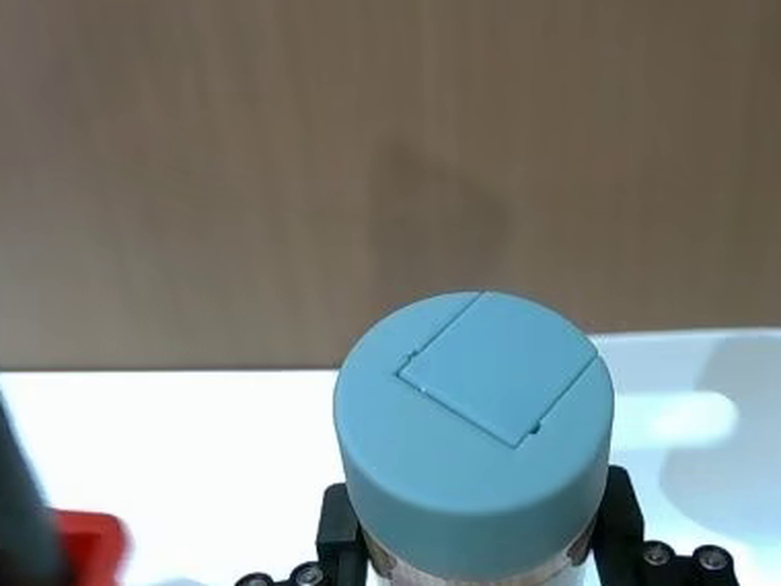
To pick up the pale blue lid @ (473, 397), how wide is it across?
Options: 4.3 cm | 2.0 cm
4.3 cm
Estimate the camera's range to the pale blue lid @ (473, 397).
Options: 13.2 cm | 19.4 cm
13.2 cm
